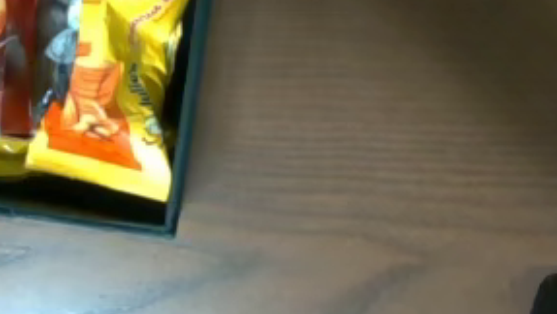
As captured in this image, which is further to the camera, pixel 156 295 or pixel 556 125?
pixel 556 125

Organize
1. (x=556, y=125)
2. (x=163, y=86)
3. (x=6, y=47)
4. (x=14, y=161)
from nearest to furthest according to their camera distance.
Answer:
(x=6, y=47) → (x=163, y=86) → (x=14, y=161) → (x=556, y=125)

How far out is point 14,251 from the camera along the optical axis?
12.07 inches

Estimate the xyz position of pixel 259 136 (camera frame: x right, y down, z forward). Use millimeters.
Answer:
(-10, -11, 323)

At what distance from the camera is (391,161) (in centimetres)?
33.3

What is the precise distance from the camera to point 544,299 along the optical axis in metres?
0.099

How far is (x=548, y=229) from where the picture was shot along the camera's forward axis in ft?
1.128

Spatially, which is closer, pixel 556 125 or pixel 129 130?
pixel 129 130

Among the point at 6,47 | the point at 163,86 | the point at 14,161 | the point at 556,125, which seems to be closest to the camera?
the point at 6,47

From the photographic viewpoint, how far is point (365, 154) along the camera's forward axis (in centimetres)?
33.1

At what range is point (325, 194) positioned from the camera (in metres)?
0.328

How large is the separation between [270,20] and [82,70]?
12.4cm

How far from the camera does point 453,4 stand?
1.104 feet

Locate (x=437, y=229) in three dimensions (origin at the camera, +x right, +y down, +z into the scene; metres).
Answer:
(0.080, 0.036, 0.336)

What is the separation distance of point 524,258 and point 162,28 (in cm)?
22.4

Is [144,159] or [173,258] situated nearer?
[144,159]

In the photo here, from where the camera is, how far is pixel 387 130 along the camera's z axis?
0.332 m

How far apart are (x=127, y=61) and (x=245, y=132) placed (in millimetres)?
101

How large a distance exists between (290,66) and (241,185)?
0.066 m

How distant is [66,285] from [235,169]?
102 millimetres

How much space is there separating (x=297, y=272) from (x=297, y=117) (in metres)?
0.078

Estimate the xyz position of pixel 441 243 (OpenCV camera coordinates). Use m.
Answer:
(0.082, 0.043, 0.336)

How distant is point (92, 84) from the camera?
0.752 feet
